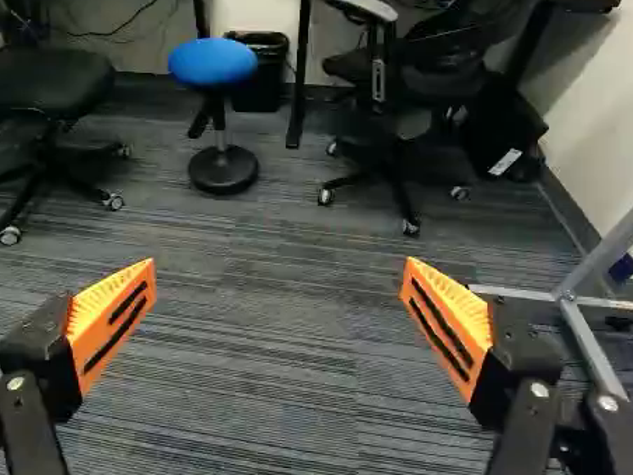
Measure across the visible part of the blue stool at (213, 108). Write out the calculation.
Actual size ≈ 61.4 cm
Edges: (213, 38), (215, 193)
Apparent size = √((215 − 213)² + (193 − 38)²) = 155 px
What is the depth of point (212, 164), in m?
1.532
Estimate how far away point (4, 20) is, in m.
1.235
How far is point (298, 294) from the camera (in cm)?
112.8
